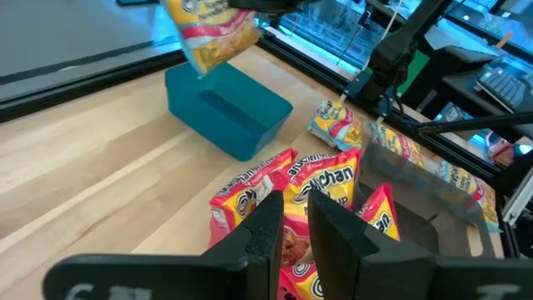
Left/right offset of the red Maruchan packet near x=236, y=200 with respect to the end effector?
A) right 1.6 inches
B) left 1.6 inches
B
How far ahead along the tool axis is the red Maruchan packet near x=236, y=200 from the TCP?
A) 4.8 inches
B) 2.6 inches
A
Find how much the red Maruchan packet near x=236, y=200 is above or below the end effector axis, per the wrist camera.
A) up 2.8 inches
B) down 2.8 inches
B
